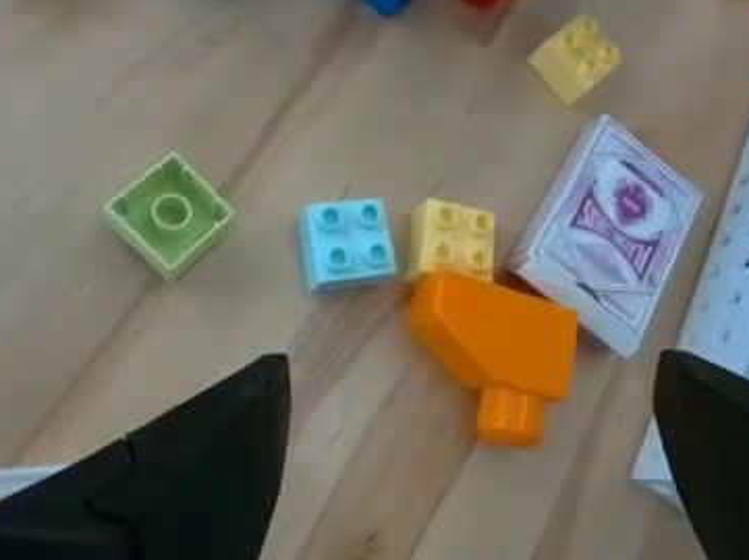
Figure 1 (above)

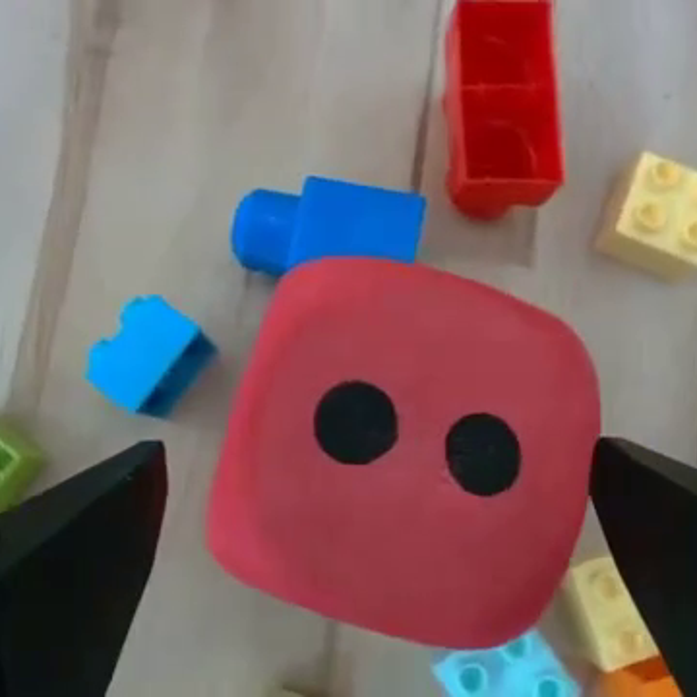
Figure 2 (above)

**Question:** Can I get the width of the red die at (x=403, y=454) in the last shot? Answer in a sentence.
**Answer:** The estimated width of the red die at (x=403, y=454) in the last shot is 7.9 centimeters.

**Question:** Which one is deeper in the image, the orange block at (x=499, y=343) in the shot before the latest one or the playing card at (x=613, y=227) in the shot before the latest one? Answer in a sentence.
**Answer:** Ranking the playing card at (x=613, y=227) in the shot before the latest one and the orange block at (x=499, y=343) in the shot before the latest one by depth, the farther comes out as the playing card.

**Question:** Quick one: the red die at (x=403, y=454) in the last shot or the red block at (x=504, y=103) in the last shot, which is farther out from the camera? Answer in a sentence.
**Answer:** Of the red block at (x=504, y=103) in the last shot and the red die at (x=403, y=454) in the last shot, the one farther from the camera is the red block.

